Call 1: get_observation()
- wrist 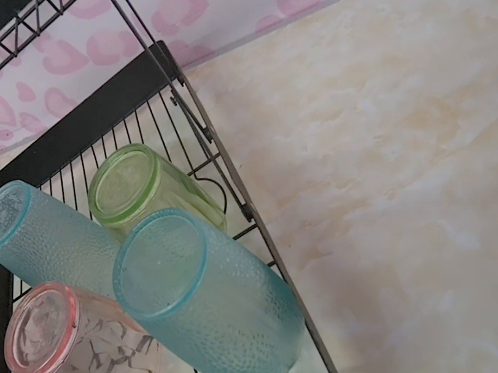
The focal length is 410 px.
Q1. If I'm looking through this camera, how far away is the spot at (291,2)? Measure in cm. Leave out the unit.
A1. 51.7

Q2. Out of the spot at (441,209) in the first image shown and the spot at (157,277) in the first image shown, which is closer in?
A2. spot at (157,277) in the first image shown

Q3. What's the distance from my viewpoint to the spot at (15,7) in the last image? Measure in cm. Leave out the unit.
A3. 20.2

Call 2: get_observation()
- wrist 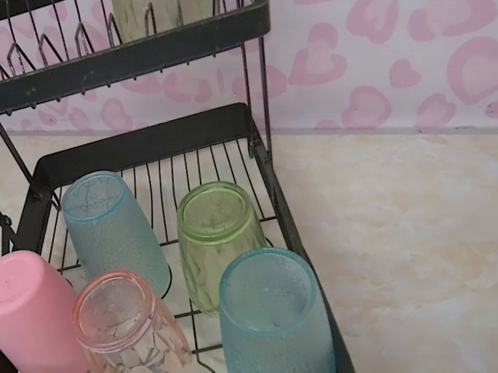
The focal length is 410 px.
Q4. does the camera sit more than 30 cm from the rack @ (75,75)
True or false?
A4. false

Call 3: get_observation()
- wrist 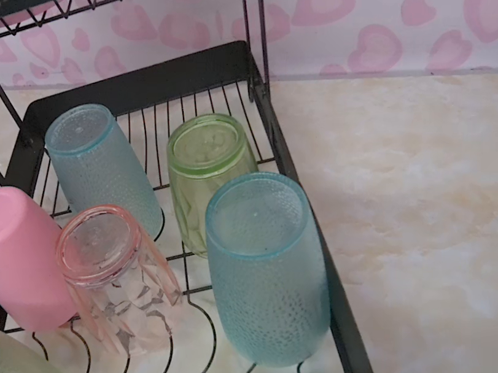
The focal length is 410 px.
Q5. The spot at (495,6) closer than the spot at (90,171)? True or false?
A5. false

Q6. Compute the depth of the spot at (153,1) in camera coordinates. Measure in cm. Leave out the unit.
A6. 56.8

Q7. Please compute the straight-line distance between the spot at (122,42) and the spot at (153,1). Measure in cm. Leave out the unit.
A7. 8.4

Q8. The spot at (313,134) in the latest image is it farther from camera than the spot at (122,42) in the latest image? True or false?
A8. false

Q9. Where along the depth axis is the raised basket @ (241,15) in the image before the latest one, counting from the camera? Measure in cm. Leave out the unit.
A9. 26.3

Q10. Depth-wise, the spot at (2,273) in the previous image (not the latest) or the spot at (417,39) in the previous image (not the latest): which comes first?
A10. spot at (2,273) in the previous image (not the latest)

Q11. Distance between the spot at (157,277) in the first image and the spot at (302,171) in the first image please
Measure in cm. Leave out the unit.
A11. 20.5

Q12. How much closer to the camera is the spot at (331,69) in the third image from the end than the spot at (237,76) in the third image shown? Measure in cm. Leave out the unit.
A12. 9.6

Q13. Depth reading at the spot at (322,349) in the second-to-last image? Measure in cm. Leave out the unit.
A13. 26.4

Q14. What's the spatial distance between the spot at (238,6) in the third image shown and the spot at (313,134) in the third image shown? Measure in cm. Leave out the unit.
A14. 19.3

